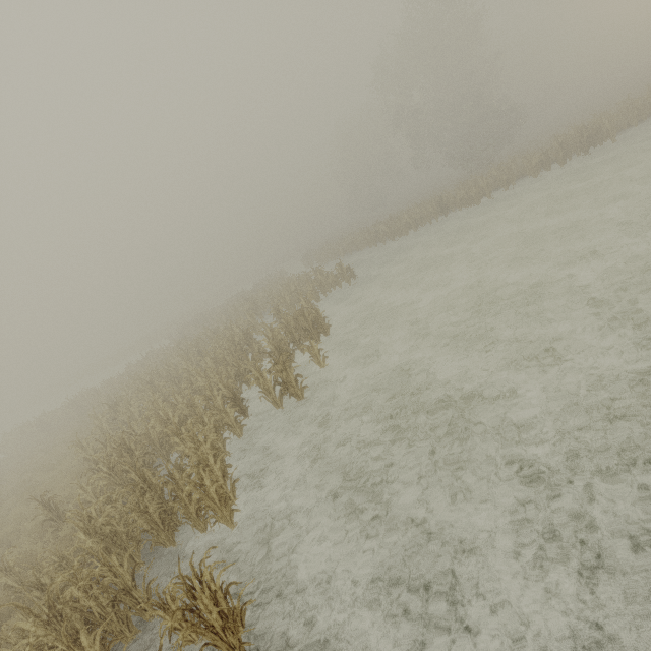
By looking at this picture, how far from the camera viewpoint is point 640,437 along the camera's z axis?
15.8 feet

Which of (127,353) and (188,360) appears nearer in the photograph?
(188,360)

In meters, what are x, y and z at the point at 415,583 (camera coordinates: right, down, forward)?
(1.24, 3.55, 4.48)

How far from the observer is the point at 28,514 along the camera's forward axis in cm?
1214

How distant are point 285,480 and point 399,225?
79.5 ft

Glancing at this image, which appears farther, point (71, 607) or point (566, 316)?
point (566, 316)

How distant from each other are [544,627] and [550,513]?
4.52 ft

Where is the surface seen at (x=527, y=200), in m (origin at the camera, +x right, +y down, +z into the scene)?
(11.91, -7.35, 19.20)

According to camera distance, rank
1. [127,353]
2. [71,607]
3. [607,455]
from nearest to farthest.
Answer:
[607,455] → [71,607] → [127,353]

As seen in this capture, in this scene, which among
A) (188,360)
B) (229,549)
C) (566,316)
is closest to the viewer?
(229,549)

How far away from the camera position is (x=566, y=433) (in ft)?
17.8

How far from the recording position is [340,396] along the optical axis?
32.4ft

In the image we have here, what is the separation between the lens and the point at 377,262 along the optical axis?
23891 mm

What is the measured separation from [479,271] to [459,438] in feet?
29.9

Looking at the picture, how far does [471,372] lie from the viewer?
797 centimetres

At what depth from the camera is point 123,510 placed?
23.9ft

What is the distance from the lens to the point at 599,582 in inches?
144

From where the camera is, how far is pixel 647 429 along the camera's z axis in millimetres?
4859

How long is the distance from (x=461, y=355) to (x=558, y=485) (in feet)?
14.3

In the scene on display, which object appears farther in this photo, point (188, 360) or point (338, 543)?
point (188, 360)
